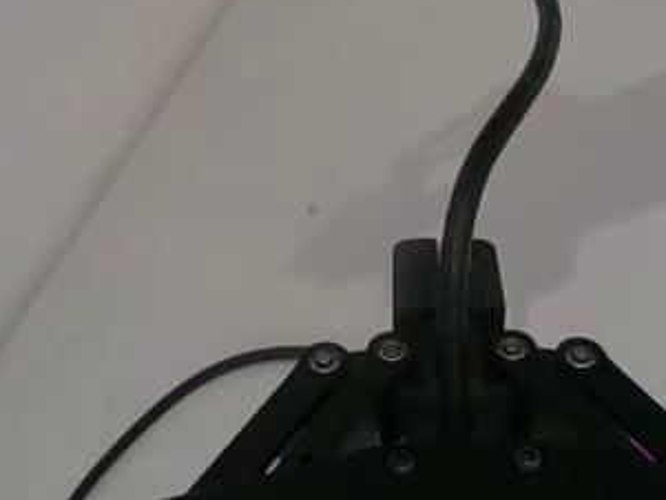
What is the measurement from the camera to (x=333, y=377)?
0.144 meters

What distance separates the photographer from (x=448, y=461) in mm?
113

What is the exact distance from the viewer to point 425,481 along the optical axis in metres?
0.111

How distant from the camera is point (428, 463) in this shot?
0.371ft

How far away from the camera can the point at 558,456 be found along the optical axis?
0.112 meters
